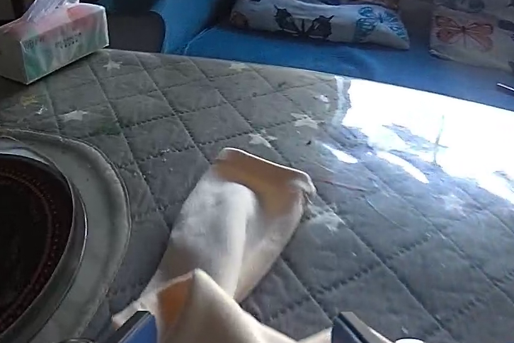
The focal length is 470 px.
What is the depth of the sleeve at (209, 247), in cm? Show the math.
Physical span ≈ 6.1 cm
Edge pixels: (174, 226), (262, 278)
Apparent span = √((262 - 174)² + (278 - 226)²) = 102 px
Depth = focal length · physical span / apparent span = 470 · 6.1 / 102 = 28.1 cm
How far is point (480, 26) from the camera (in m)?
1.38
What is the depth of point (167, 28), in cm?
119.7
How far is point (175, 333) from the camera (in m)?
0.17
